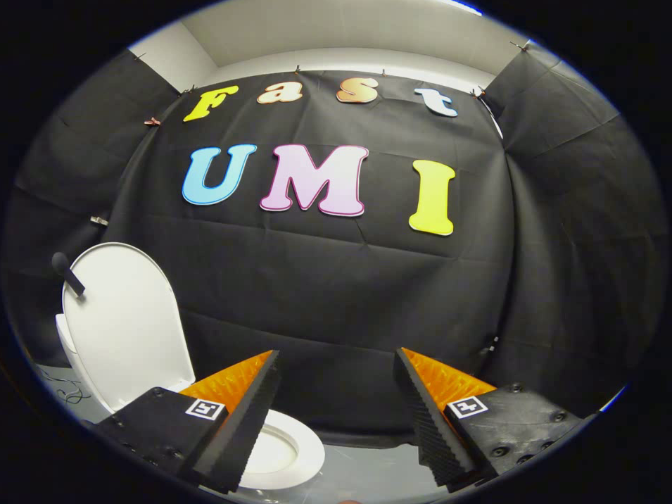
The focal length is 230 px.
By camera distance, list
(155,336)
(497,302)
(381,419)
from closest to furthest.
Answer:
(155,336), (381,419), (497,302)

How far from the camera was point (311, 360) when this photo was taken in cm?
65.1

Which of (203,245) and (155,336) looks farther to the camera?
(203,245)

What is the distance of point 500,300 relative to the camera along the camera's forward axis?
0.703m

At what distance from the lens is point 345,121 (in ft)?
2.809

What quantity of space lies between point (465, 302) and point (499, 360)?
1.158 feet

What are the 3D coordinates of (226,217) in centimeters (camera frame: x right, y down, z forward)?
(-39.7, -14.7, 76.2)

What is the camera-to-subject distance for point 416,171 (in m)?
0.802

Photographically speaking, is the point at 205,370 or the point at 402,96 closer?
the point at 205,370

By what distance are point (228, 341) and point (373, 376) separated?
0.502 metres

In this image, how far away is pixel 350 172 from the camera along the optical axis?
0.791 metres

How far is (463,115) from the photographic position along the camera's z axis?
886 mm

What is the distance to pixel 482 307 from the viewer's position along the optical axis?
0.694 metres

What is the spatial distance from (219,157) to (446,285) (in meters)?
1.065

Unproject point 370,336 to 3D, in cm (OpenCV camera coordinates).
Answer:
(10.7, 30.0, 66.9)

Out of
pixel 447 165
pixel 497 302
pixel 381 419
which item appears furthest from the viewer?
pixel 447 165

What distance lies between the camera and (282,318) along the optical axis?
0.683 m

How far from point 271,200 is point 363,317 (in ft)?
1.783

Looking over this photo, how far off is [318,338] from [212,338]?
379mm

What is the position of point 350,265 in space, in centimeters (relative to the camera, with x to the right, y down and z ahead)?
(4.4, 4.6, 71.9)

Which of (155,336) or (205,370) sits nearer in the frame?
(155,336)

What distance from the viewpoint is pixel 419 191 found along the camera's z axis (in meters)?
0.781

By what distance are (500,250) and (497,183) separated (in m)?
0.345
